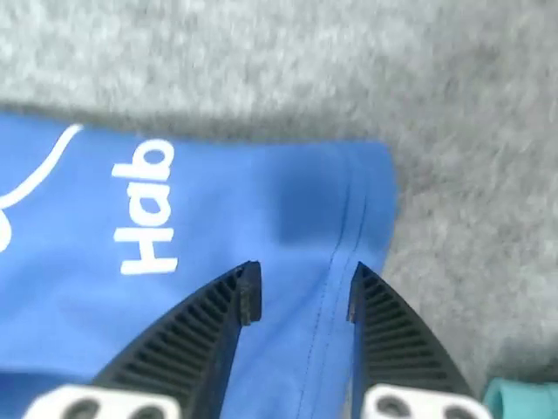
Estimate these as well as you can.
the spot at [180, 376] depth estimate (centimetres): 8.3
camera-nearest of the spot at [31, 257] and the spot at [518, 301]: spot at [31, 257]
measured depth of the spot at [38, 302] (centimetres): 14.7
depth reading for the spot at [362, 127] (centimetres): 14.7
